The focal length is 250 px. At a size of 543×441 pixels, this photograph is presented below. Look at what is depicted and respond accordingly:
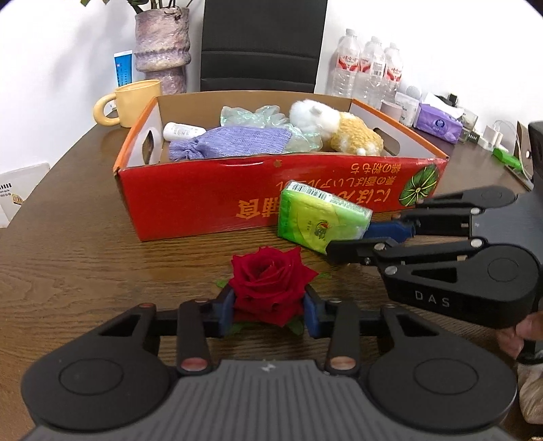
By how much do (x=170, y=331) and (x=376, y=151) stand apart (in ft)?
0.987

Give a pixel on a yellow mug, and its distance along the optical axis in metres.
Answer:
[132,102], 0.370 metres

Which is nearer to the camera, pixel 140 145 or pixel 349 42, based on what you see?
pixel 140 145

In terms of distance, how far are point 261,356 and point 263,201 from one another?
116mm

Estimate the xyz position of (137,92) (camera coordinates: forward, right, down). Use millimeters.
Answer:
(361, -234, -242)

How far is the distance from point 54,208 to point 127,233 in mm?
132

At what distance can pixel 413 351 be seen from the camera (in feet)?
0.191

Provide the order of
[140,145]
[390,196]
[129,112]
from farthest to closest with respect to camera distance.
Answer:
[129,112] → [390,196] → [140,145]

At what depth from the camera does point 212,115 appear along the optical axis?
1.148 feet

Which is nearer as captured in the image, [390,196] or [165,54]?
[390,196]

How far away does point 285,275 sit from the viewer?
0.137m

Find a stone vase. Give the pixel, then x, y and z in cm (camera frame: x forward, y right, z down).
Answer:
[163,44], at (39.3, -22.2, -38.4)

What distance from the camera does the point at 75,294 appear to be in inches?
6.00

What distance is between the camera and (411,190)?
9.62 inches

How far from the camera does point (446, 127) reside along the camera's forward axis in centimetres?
52.7

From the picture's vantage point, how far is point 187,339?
0.231 ft

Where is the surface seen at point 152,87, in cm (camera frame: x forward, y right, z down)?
(37.4, -21.3, -25.7)

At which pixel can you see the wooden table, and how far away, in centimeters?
(85, 265), 17.4 centimeters

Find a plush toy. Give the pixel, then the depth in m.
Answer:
[339,129], 0.314 m

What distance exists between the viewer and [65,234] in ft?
0.640

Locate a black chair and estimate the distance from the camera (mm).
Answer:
(261, 44), 429 mm

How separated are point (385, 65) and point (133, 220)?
0.717m

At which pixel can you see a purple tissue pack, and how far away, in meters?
[438, 124], 0.534 meters
